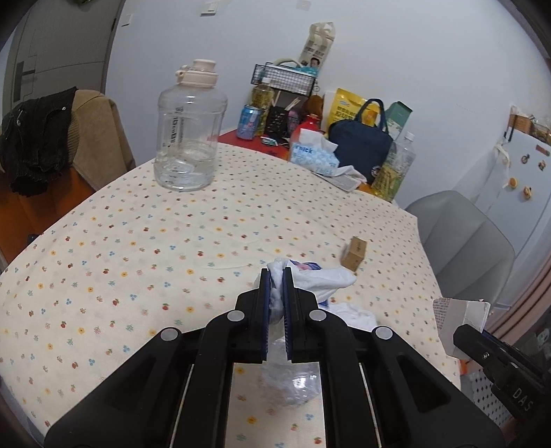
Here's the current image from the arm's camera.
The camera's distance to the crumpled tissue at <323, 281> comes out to 14.4 cm.
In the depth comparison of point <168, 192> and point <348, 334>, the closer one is point <348, 334>.
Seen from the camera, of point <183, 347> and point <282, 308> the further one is point <282, 308>.
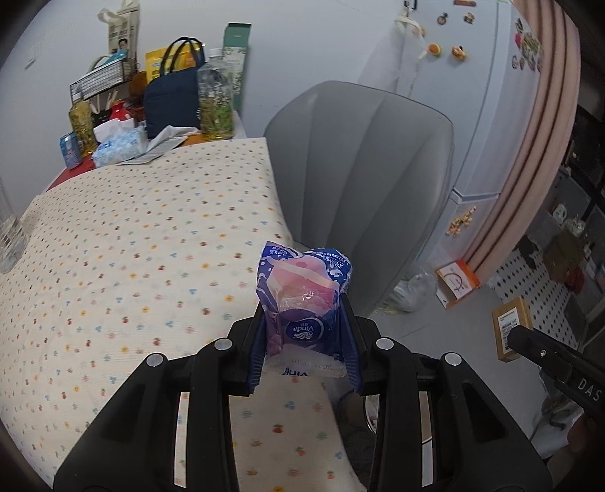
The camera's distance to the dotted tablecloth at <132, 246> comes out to 24.0 cm.
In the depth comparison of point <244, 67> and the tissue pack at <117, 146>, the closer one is the tissue pack at <117, 146>.
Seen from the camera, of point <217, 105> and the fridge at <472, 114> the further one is the fridge at <472, 114>.
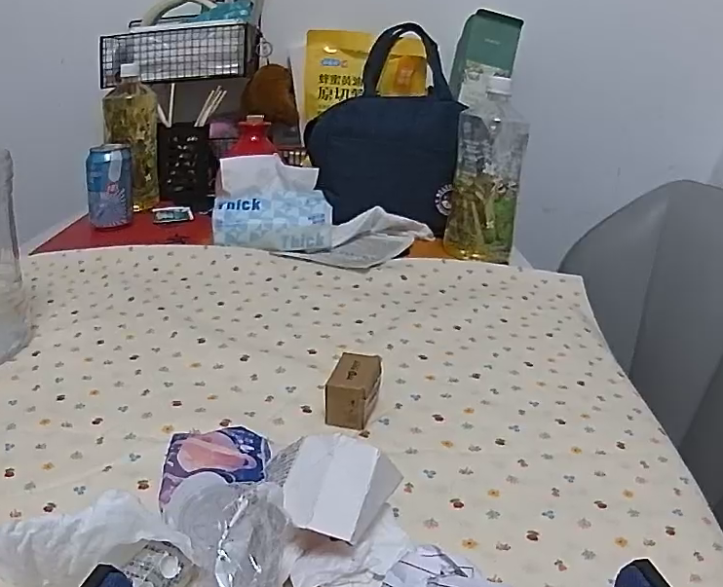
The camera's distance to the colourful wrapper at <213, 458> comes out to 30.7 cm.
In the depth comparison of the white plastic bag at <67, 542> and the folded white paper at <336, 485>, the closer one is the white plastic bag.
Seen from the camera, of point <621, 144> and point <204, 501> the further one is point <621, 144>.
